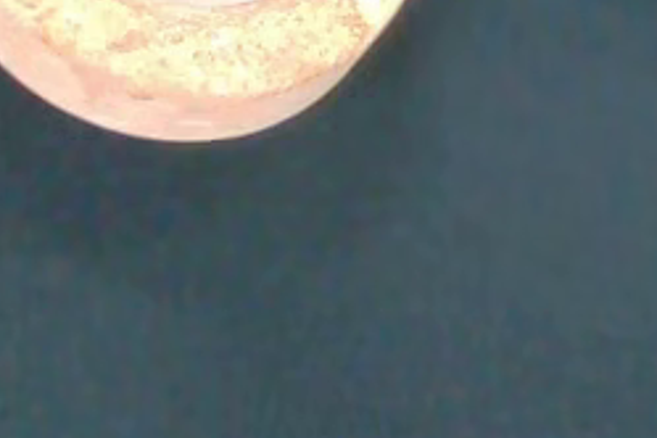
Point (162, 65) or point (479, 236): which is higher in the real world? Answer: Of point (162, 65) and point (479, 236), point (162, 65) is higher.
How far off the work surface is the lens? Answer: The camera is 275 mm above the work surface.
